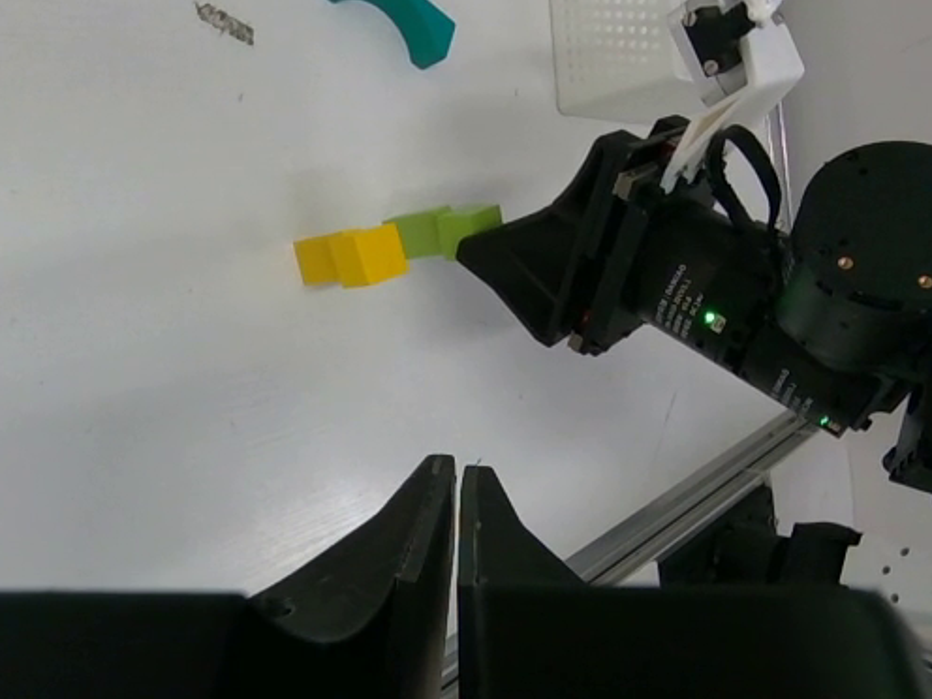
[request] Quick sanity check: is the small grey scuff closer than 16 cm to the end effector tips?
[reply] nope
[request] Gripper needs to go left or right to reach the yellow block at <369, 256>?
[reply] left
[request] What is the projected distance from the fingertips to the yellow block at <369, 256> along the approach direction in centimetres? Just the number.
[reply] 19.1
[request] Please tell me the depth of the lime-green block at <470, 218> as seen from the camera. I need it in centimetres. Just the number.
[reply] 38.5
